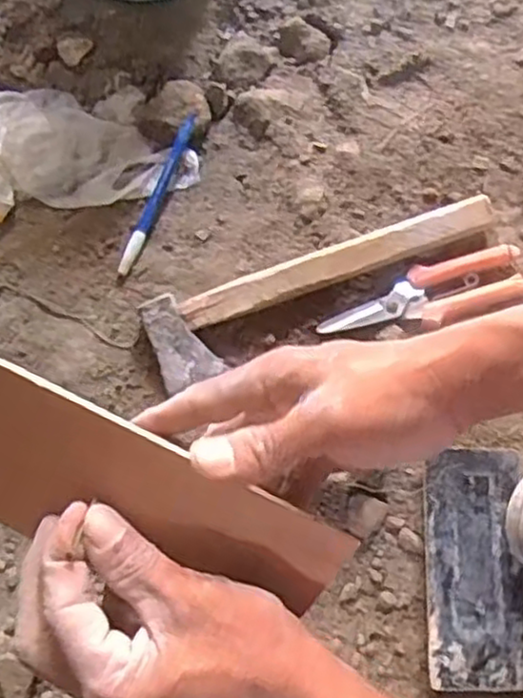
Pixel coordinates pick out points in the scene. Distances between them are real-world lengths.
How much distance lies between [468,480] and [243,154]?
0.335m

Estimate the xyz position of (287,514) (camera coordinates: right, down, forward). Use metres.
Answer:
(0.012, 0.072, 0.316)

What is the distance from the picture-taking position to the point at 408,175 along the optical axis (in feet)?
2.037

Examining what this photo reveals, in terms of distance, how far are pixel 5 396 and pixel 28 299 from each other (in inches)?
13.18

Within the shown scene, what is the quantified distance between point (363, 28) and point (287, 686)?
0.571m

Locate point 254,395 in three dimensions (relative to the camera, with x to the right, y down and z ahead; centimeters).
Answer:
(-0.2, 2.0, 32.7)

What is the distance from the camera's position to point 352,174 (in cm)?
62.1

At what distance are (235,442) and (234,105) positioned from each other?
0.442m

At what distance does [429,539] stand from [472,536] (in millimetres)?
33

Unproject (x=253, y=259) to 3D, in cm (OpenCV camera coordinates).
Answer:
(-0.4, -7.7, 61.2)

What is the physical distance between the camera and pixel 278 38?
2.142 ft

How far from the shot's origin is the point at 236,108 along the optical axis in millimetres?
636

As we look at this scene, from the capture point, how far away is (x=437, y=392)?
301mm

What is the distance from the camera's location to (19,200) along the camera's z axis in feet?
2.146

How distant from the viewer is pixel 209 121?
0.645 metres

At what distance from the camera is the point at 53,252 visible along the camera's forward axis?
0.628 metres

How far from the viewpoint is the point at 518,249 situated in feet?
1.938
